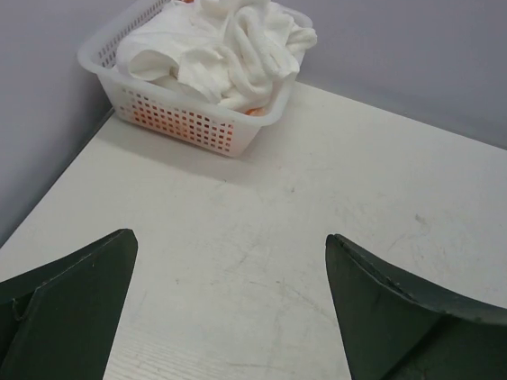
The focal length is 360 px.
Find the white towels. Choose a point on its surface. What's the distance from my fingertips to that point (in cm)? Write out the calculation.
Where the fingertips would meet: pixel (229, 240), depth ≈ 14.9 cm
White towels: pixel (225, 41), depth ≈ 46.8 cm
Forward = object depth - fingertip depth = 46.8 - 14.9 = 31.9 cm
Right of the fingertips ≈ -1.6 cm
Down from the fingertips ≈ -22.6 cm
Distance = sqrt(forward^2 + right^2 + down^2) = sqrt(31.9^2 + (-1.6)^2 + (-22.6)^2) = 39.1 cm
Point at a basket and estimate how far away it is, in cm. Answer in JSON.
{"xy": [180, 123], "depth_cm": 46.9}
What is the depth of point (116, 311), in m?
0.130
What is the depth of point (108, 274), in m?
0.121
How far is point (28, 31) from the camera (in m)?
0.373
